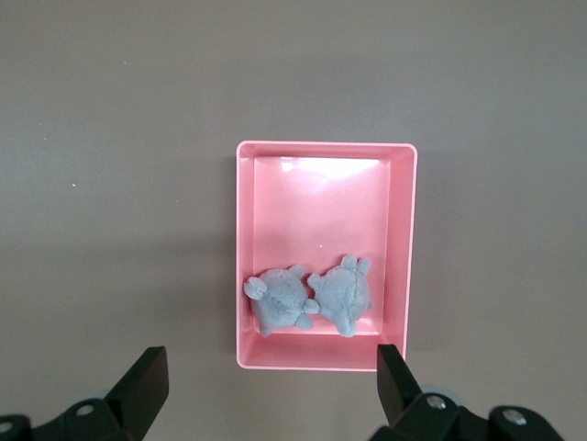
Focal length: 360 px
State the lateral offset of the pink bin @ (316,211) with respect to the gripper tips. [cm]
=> right 4.9
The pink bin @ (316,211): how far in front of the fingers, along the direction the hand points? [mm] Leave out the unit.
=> 420
